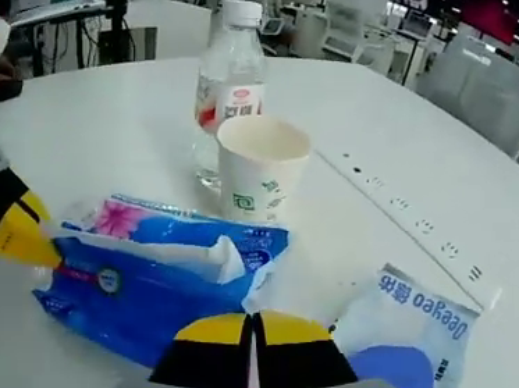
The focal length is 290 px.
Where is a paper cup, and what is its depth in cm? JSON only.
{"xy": [265, 153], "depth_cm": 23.0}
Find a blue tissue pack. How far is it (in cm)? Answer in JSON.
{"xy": [128, 301], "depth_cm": 14.7}
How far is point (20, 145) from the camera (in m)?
0.304
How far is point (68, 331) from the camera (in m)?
0.155
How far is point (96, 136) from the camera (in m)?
0.343
